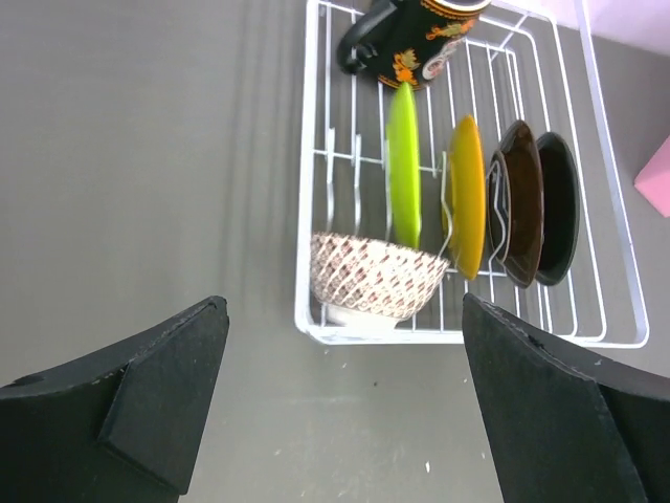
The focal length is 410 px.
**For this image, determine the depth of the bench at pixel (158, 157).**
373 mm

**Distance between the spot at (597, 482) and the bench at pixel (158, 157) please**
391 mm

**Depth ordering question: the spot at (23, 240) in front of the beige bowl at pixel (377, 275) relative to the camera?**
No

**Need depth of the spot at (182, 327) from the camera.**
110 mm

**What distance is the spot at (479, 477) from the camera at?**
391 mm

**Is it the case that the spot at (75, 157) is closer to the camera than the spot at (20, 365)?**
No

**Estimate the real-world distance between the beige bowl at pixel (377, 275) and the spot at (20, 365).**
274 mm

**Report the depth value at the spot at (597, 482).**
70 mm

